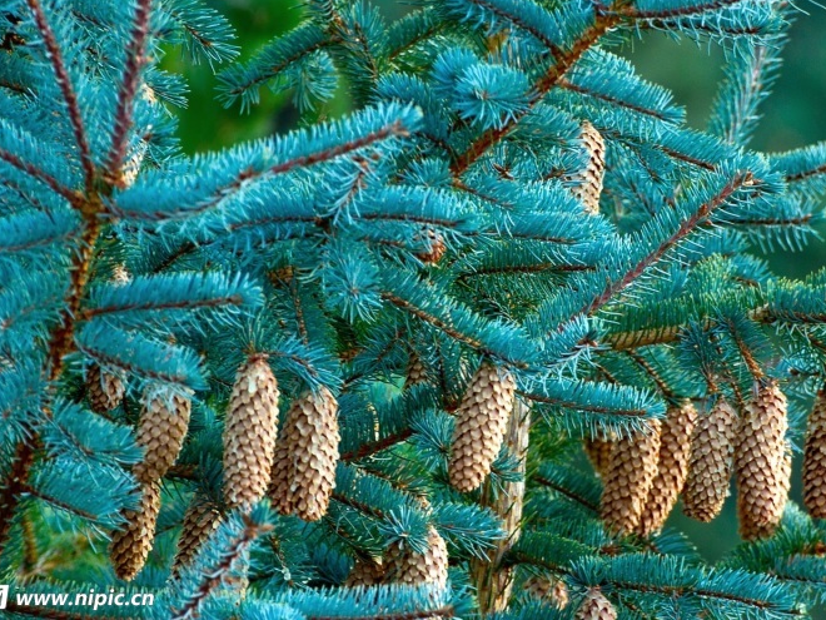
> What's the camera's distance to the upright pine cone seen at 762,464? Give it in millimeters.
1152 mm or so.
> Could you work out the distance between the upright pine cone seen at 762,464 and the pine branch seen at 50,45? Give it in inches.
approx 18.9 in
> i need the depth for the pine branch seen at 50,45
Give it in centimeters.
Somewhere near 92.5 cm.
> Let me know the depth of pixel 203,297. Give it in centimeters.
94.3 cm or so.
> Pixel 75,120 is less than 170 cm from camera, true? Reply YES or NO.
YES
